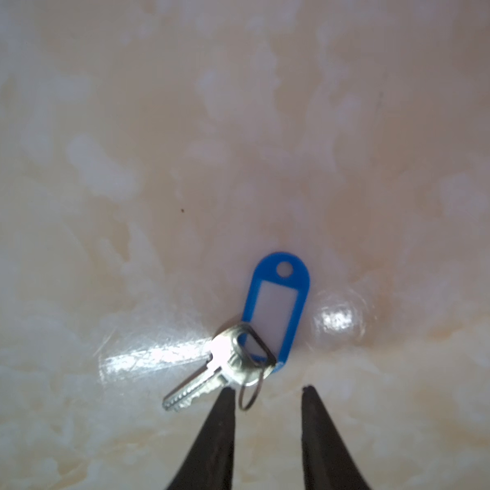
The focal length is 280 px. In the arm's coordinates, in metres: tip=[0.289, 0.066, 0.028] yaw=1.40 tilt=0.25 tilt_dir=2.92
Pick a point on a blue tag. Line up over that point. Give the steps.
Blue tag: pixel (278, 305)
Spot straight below the gripper: (263, 367)
Gap right in the image ≈ 0.006 m
Gap up in the image ≈ 0.025 m
Image right, in the arm's axes = (cos(yaw), sin(yaw)) = (cos(1.40), sin(1.40)) = (0.170, 0.985)
Image up, in the arm's axes = (-sin(yaw), cos(yaw)) = (-0.985, 0.170)
Move = gap right × image right + gap up × image up = 0.006 × (0.170, 0.985) + 0.025 × (-0.985, 0.170) = (-0.024, 0.010) m
Target = tip + move = (0.289, 0.066) + (-0.024, 0.010) = (0.265, 0.076) m
Length of the move = √((-0.024)² + 0.010²) = 0.026 m
Already lined up (within 0.02 m)? 0.026 ≥ 0.02, so no
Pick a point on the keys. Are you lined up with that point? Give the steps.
Keys: pixel (200, 384)
Spot straight below the gripper: (263, 367)
Gap right in the image ≈ -0.026 m
Gap up in the image ≈ -0.009 m
Image right, in the arm's axes = (cos(yaw), sin(yaw)) = (cos(1.40), sin(1.40)) = (0.170, 0.985)
Image up, in the arm's axes = (-sin(yaw), cos(yaw)) = (-0.985, 0.170)
Move = gap right × image right + gap up × image up = -0.026 × (0.170, 0.985) + (-0.009) × (-0.985, 0.170) = (0.004, -0.027) m
Target = tip + move = (0.289, 0.066) + (0.004, -0.027) = (0.293, 0.039) m
Length of the move = √(0.004² + (-0.027)²) = 0.027 m
Lined up (within 0.02 m)? 0.027 ≥ 0.02, so no
